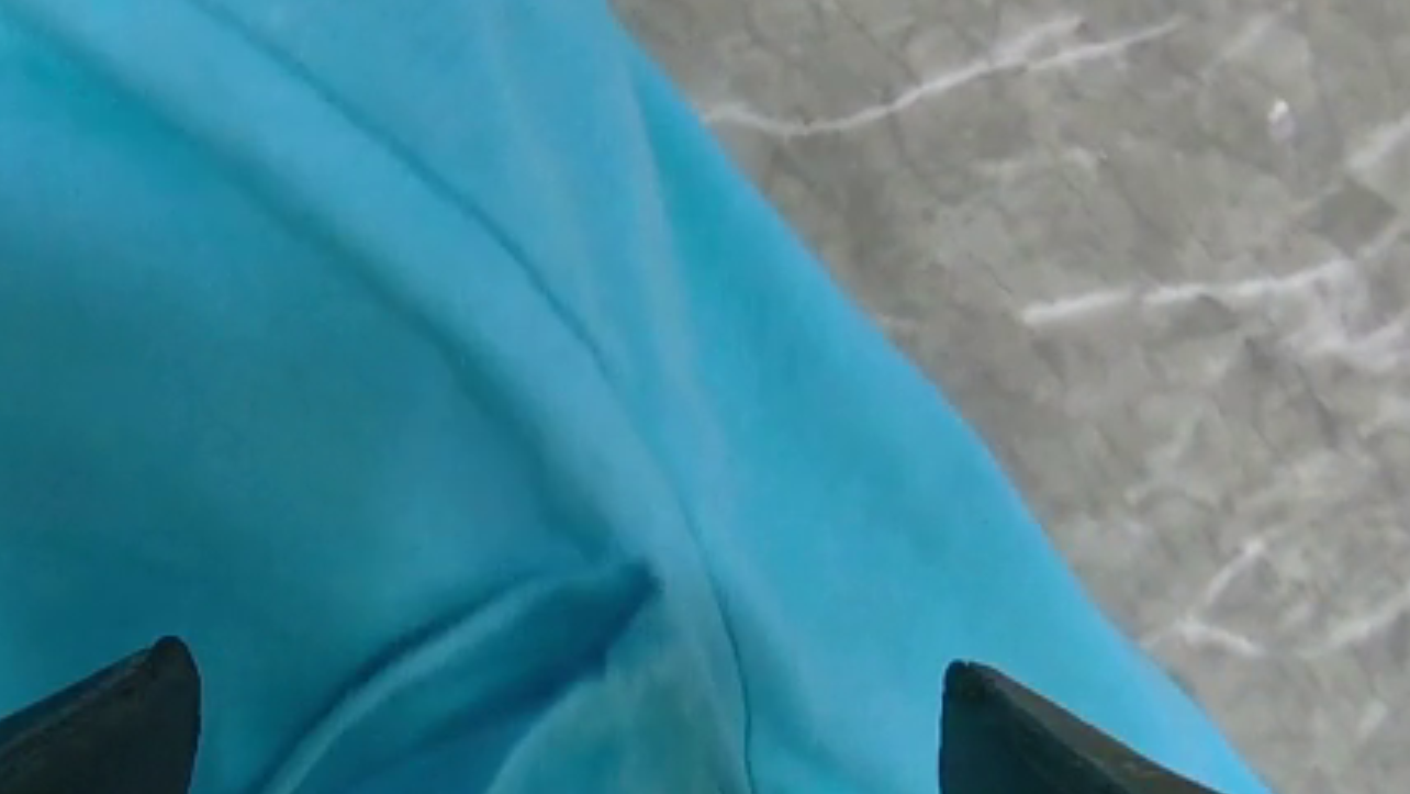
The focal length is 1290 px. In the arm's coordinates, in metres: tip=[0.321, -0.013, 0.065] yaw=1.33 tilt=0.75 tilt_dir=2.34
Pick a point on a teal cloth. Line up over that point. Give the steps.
Teal cloth: pixel (140, 196)
Where the gripper would land: (461, 597)
Offset right in the picture ~ -0.038 m
Offset up in the picture ~ 0.054 m
Picture right, in the arm's axes = (cos(yaw), sin(yaw)) = (cos(1.33), sin(1.33)) = (0.238, 0.971)
Picture up, in the arm's axes = (-sin(yaw), cos(yaw)) = (-0.971, 0.238)
Move = offset right * picture right + offset up * picture up = -0.038 * (0.238, 0.971) + 0.054 * (-0.971, 0.238) = (-0.061, -0.024) m
Target = tip + move = (0.321, -0.013) + (-0.061, -0.024) = (0.260, -0.037) m
Distance to move = sqrt((-0.061)**2 + (-0.024)**2) = 0.066 m
Lined up before the move (within 0.02 m)? 0.066 >= 0.02, so no
